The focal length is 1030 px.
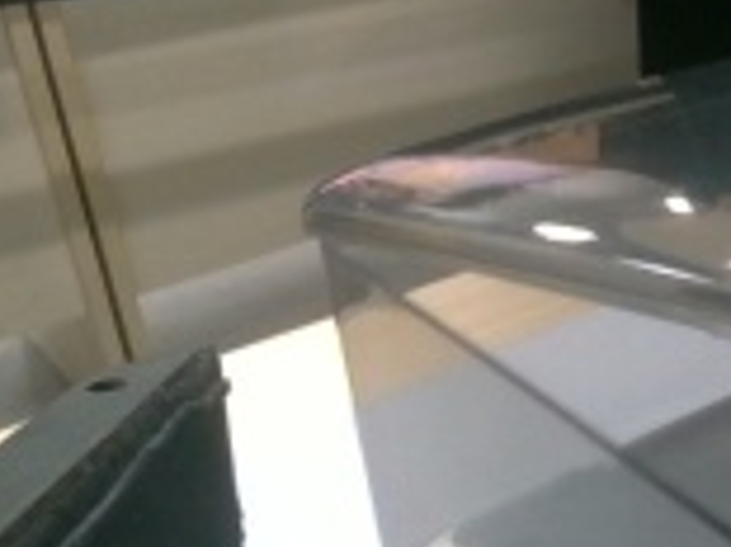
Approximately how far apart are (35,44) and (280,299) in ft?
2.364

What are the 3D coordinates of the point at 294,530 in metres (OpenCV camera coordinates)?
(-0.018, 0.070, 0.286)

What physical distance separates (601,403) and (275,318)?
160.5 cm

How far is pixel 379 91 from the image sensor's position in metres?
1.577

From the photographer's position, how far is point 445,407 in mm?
181

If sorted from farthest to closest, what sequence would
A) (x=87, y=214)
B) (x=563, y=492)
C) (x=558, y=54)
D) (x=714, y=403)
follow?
1. (x=558, y=54)
2. (x=87, y=214)
3. (x=714, y=403)
4. (x=563, y=492)

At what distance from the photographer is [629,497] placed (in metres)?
0.133

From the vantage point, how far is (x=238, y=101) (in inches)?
58.38

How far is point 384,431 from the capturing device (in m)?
0.216

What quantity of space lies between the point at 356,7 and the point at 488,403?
4.609 ft

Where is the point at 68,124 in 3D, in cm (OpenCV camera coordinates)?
(-35.7, -18.2, 138.7)

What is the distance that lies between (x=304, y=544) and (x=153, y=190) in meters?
1.235

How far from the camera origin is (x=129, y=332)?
1.518m

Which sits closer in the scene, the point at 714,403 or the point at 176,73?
the point at 714,403

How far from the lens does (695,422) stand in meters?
0.300

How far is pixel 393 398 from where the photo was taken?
20.4 cm

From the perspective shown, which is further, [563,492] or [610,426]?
[610,426]

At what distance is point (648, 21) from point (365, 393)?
124.9 centimetres

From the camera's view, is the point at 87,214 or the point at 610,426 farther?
the point at 87,214

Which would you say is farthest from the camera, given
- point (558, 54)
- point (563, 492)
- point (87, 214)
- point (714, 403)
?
point (558, 54)

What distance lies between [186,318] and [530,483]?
1708 mm

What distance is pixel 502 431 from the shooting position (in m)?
0.164

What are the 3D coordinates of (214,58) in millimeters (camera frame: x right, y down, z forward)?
(-190, -284, 1450)
